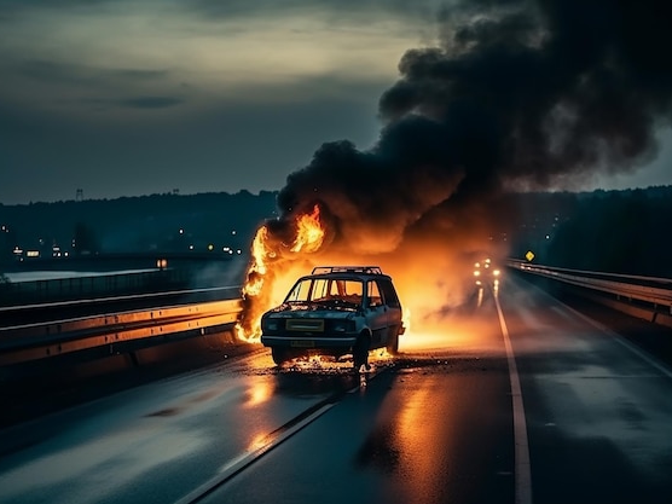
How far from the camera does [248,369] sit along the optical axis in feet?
65.6

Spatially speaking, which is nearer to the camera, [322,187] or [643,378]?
[643,378]

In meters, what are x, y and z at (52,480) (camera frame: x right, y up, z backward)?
(-2.46, -1.98, -9.59)

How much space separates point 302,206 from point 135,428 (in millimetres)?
17335

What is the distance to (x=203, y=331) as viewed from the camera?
23.2 m

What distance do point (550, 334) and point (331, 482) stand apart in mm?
20099

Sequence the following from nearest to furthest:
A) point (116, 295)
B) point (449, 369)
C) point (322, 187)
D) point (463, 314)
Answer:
point (449, 369)
point (322, 187)
point (463, 314)
point (116, 295)

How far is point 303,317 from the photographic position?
19698 mm

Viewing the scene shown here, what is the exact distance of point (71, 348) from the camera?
16.2 metres

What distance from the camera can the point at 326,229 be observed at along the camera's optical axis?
30.0m

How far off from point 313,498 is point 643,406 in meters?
7.18

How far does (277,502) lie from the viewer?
857cm

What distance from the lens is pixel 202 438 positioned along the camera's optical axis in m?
11.9

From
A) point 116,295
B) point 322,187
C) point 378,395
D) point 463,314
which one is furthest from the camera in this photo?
point 116,295

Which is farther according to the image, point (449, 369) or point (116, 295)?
point (116, 295)

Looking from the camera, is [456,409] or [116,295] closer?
[456,409]

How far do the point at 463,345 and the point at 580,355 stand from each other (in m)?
3.49

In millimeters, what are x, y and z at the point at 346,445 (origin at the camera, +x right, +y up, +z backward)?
(107, -2007, -11486)

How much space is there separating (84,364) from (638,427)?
27.2 feet

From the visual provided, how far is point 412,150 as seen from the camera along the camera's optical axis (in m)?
34.2

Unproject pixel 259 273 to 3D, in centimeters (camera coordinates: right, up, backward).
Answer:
(-185, -53, -2673)

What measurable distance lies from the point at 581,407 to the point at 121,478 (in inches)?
276

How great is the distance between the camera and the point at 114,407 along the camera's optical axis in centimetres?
1460
